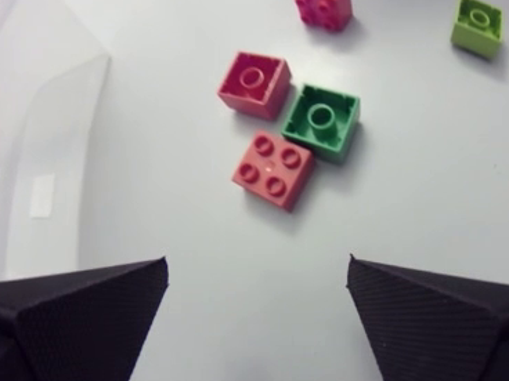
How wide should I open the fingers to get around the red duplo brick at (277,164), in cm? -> The red duplo brick at (277,164): about 3.5 centimetres.
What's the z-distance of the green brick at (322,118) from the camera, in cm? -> Roughly 16.0 centimetres from the viewpoint.
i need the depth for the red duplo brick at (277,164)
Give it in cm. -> Looks like 16.1 centimetres.
